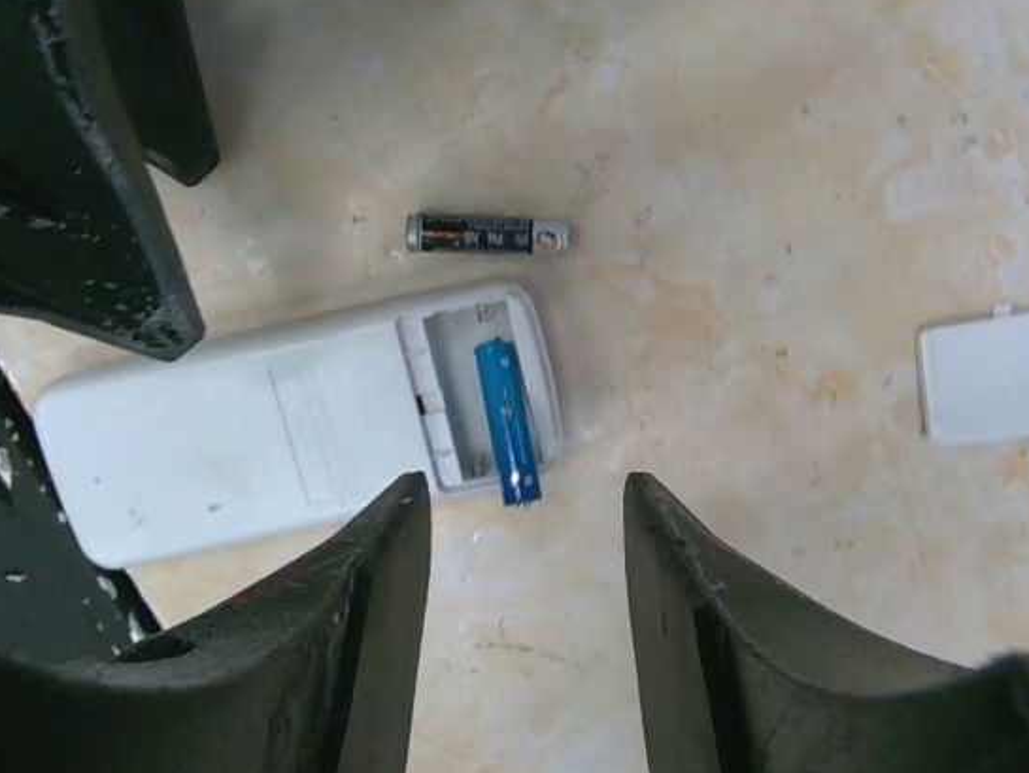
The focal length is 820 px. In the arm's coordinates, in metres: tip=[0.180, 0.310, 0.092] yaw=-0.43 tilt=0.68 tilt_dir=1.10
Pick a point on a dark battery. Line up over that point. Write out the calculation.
Dark battery: at (440, 233)
Going straight down, the gripper lands at: (523, 410)
Offset right in the image ≈ -0.021 m
Offset up in the image ≈ 0.044 m
Image right, in the arm's axes = (cos(yaw), sin(yaw)) = (cos(-0.43), sin(-0.43)) = (0.909, -0.417)
Image up, in the arm's axes = (-sin(yaw), cos(yaw)) = (0.417, 0.909)
Move = offset right × image right + offset up × image up = -0.021 × (0.909, -0.417) + 0.044 × (0.417, 0.909) = (-0.001, 0.049) m
New position = tip + move = (0.180, 0.310) + (-0.001, 0.049) = (0.179, 0.359) m
Distance to move = √((-0.001)² + 0.049²) = 0.049 m
Lined up already (within 0.02 m)? 0.049 ≥ 0.02, so no
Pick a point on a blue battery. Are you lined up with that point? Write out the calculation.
Blue battery: at (497, 352)
Going straight down, the gripper lands at: (523, 410)
Offset right in the image ≈ -0.007 m
Offset up in the image ≈ 0.015 m
Image right, in the arm's axes = (cos(yaw), sin(yaw)) = (cos(-0.43), sin(-0.43)) = (0.909, -0.417)
Image up, in the arm's axes = (-sin(yaw), cos(yaw)) = (0.417, 0.909)
Move = offset right × image right + offset up × image up = -0.007 × (0.909, -0.417) + 0.015 × (0.417, 0.909) = (0.000, 0.017) m
New position = tip + move = (0.180, 0.310) + (0.000, 0.017) = (0.180, 0.327) m
Distance to move = √(0.000² + 0.017²) = 0.017 m
Lined up (within 0.02 m)? 0.017 < 0.02, so yes
